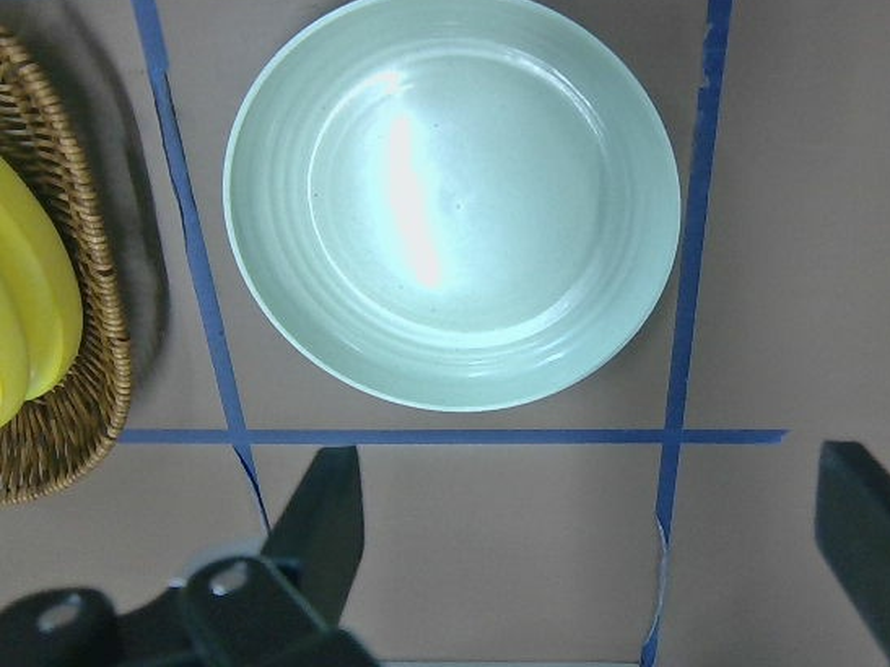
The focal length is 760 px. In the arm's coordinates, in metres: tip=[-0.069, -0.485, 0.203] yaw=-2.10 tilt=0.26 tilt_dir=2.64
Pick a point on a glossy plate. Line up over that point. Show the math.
Glossy plate: pixel (453, 187)
Where the gripper would land: (563, 162)
Offset right in the image ~ -0.049 m
Offset up in the image ~ -0.011 m
Image right, in the arm's axes = (cos(yaw), sin(yaw)) = (cos(-2.10), sin(-2.10)) = (-0.505, -0.863)
Image up, in the arm's axes = (-sin(yaw), cos(yaw)) = (0.863, -0.505)
Move = offset right * image right + offset up * image up = -0.049 * (-0.505, -0.863) + (-0.011) * (0.863, -0.505) = (0.015, 0.048) m
New position = tip + move = (-0.069, -0.485) + (0.015, 0.048) = (-0.054, -0.437) m
Distance to move = sqrt(0.015**2 + 0.048**2) = 0.050 m
Already lined up (within 0.02 m)? 0.050 >= 0.02, so no
